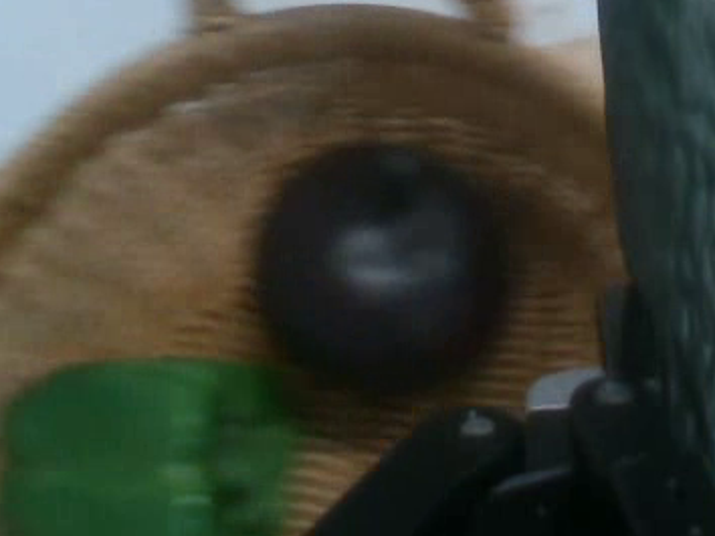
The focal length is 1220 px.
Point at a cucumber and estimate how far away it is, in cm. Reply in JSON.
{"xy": [713, 67], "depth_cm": 15.8}
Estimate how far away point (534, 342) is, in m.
0.365
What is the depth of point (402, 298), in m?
0.346
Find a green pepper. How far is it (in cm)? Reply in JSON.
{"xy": [144, 470], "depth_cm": 34.4}
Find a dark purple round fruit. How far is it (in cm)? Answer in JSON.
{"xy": [378, 265], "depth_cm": 34.8}
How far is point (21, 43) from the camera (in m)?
0.486
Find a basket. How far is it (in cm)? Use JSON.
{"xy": [108, 249], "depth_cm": 38.3}
